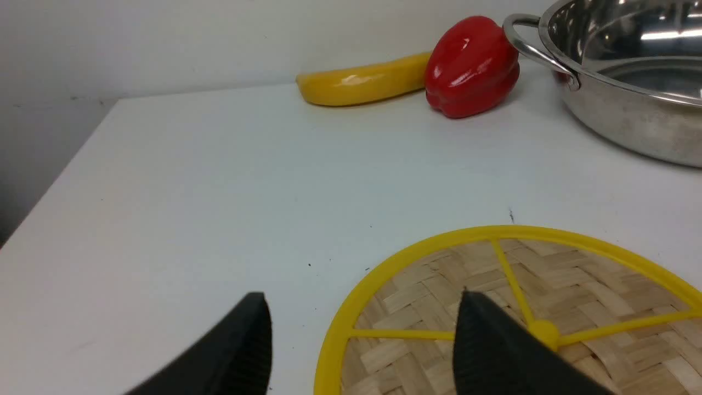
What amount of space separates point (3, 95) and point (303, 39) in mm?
327

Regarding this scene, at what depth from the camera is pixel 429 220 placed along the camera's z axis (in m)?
0.34

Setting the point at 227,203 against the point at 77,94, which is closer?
the point at 227,203

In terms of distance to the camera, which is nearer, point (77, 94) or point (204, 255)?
point (204, 255)

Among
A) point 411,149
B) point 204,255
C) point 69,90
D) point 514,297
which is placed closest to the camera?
point 514,297

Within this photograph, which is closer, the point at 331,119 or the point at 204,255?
the point at 204,255

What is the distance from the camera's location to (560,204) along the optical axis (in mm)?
344

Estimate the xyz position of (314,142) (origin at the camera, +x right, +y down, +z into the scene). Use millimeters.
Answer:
(-34, -55, 439)

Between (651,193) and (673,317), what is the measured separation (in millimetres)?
121

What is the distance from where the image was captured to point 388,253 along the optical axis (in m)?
0.32

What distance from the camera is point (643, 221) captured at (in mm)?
323

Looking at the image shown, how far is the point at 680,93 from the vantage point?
0.44 m

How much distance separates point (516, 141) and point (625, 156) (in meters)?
0.08

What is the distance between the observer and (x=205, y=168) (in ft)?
1.39

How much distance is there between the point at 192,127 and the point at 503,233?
31.6 centimetres

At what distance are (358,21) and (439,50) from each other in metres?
0.11

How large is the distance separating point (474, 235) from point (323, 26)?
292 millimetres

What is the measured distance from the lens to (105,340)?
29.0cm

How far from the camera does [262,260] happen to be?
0.33m

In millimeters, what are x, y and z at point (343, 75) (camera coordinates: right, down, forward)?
(-9, -121, 465)

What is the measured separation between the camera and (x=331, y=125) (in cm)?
46.1

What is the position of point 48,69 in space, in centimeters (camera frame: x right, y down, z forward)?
(-31.4, -13.8, 51.3)

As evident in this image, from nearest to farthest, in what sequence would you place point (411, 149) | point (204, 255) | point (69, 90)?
point (204, 255) → point (411, 149) → point (69, 90)
